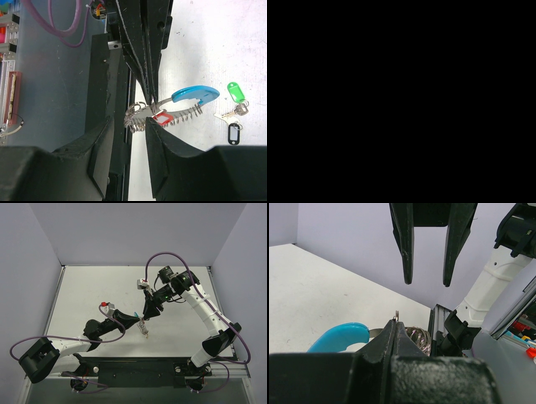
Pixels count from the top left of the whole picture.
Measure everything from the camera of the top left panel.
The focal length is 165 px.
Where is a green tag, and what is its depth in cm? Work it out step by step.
Position in the image: (236, 91)
Edges: (230, 82), (241, 102)
Span in the image = √((241 − 230)² + (102 − 82)²) = 23 px
True span ≈ 5.0 cm
Depth = focal length × true span / span in the image = 165 × 5.0 / 23 = 35.9 cm
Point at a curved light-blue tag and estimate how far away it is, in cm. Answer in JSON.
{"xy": [195, 94], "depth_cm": 19.0}
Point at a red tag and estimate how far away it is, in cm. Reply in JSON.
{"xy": [162, 118], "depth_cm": 20.4}
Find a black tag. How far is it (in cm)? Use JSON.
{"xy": [234, 132], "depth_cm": 35.7}
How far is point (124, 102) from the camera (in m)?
0.465
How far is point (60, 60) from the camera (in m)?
0.570
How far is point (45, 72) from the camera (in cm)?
59.5
